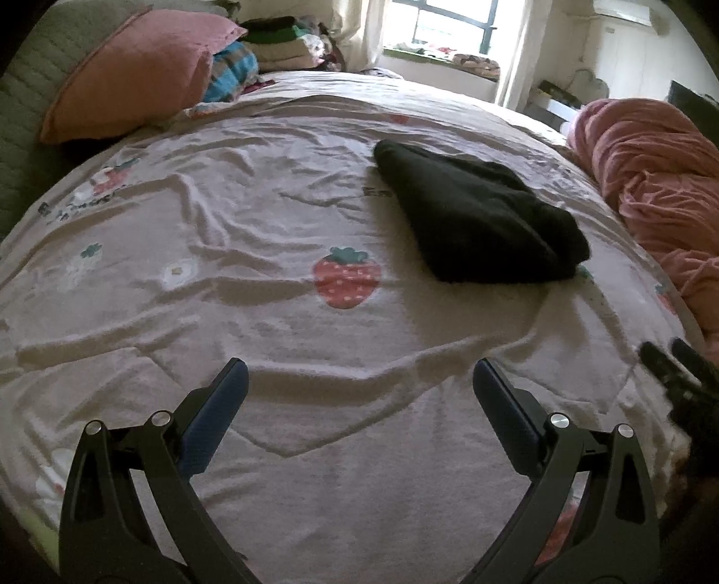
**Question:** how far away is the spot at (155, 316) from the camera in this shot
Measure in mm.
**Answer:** 170 mm

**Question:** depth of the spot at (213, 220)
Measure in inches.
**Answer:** 10.3 in

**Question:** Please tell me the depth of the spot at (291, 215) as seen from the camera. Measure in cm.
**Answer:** 28.4 cm

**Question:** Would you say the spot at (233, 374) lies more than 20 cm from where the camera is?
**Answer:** no

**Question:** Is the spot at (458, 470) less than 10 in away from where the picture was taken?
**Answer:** yes

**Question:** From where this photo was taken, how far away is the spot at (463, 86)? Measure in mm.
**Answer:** 2193 mm

